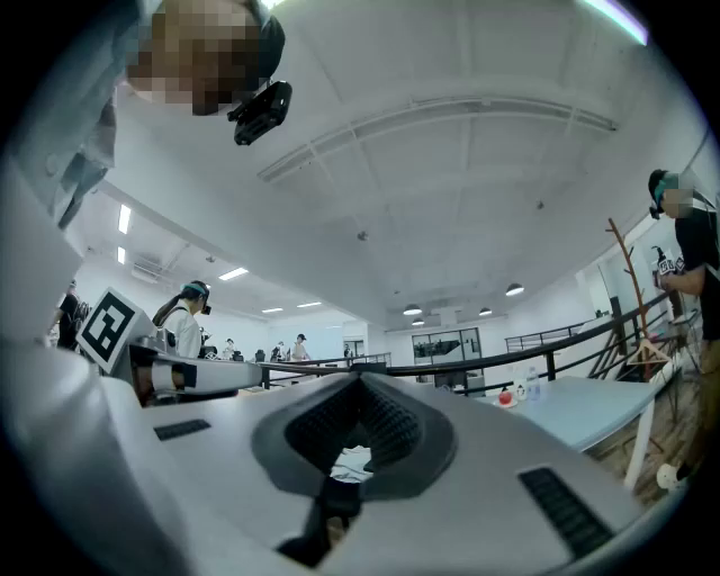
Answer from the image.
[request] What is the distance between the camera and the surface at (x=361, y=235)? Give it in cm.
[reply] 260.0 centimeters
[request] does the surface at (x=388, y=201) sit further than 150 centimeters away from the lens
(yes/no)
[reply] yes
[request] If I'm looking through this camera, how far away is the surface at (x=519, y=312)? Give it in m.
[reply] 5.251 meters
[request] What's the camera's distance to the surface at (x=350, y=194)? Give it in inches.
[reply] 104.1 inches
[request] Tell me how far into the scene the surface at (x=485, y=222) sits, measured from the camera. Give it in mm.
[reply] 3147 millimeters
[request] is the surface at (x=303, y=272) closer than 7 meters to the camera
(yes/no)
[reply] yes
